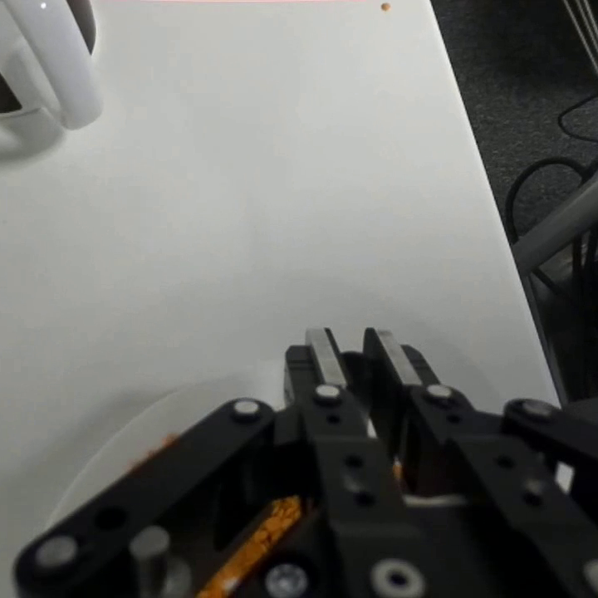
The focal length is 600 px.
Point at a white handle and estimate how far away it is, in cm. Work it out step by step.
Location: (78, 96)
Opposite edges: (40, 64), (85, 43)
Size in the image = √((85 − 40)² + (64 − 43)²) = 50 px
Real size ≈ 1.7 cm
Distance from the camera = focal length × real size ÷ size in the image = 600 × 1.7 ÷ 50 = 20.4 cm
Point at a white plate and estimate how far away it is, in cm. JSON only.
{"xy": [170, 416], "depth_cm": 20.2}
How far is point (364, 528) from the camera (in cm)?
8.3
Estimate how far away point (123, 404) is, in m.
0.223
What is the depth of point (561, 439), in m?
0.114
